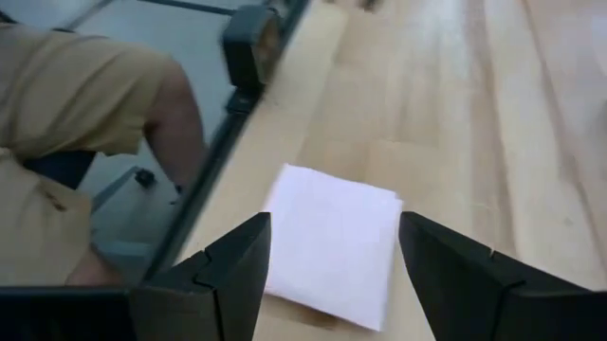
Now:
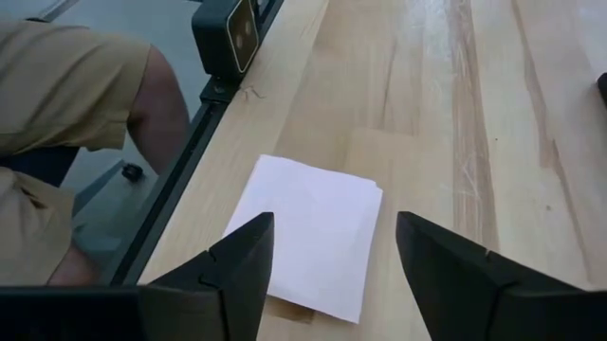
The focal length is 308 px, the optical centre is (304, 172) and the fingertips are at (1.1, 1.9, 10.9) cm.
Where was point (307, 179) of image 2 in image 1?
[328, 189]
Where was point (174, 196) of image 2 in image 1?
[199, 203]
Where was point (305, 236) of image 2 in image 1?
[326, 244]
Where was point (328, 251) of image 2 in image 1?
[348, 259]
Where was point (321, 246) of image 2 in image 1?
[341, 254]
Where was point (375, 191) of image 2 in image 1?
[394, 202]
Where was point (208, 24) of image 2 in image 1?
[238, 37]
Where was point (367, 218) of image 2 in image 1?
[386, 227]
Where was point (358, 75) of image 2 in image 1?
[377, 89]
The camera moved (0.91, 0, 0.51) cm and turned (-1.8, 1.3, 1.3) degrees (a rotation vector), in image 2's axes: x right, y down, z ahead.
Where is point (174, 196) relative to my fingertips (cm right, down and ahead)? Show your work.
Match in image 1: (199, 203)
Lens distortion: small
Corrected for the turn = (199, 203) rotated by (1.8, -1.3, -1.3) degrees = (192, 196)
Parallax in x = 192 - 174 = 18 px
Pixels from centre = 192 - 304 = -112 px
Depth = (focal length · move right - pixels from centre · move ahead) / parallax = (308 · 0.91 - (-112) · 0.51) / 18 = (280.28 - (-57.12)) / 18 = 337.4 / 18 = 18.7 cm
Right of the camera = (x - centre x) · depth / focal length = (174 - 304) · 18.7 / 308 = -7.9 cm
Down from the camera = (y - centre y) · depth / focal length = (196 - 172) · 18.7 / 308 = 1.5 cm
Offset = (right, down, depth) - fingertips = (-7.9, 1.5, 18.7) - (1.1, 1.9, 10.9) = (-9.0, -0.4, 7.8) cm
Between the fingers? no
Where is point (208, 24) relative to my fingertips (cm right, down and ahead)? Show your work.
Match in image 1: (238, 37)
Lens distortion: small, but the shift is too small to rely on once the turn is undone
Depth by eye ≈ 19.6 cm
Right of the camera = (x - centre x) · depth / focal length = (208 - 304) · 19.6 / 308 = -6.1 cm
Down from the camera = (y - centre y) · depth / focal length = (24 - 172) · 19.6 / 308 = -9.4 cm
Offset = (right, down, depth) - fingertips = (-6.1, -9.4, 19.6) - (1.1, 1.9, 10.9) = (-7.2, -11.3, 8.7) cm
Between the fingers? no
